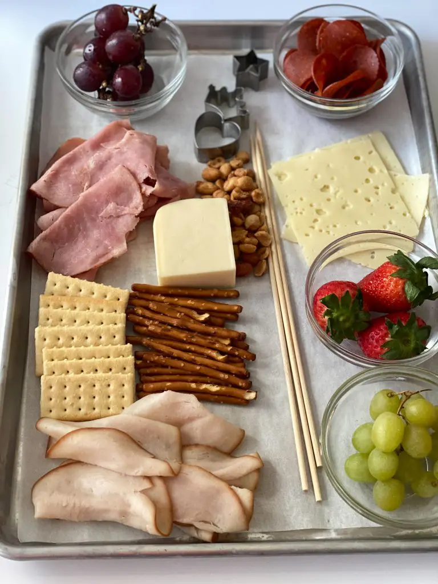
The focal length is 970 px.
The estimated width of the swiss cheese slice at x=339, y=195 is 7.9 centimetres.
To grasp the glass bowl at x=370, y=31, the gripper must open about 8.7 centimetres.
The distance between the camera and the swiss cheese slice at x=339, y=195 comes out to 61.3 centimetres.
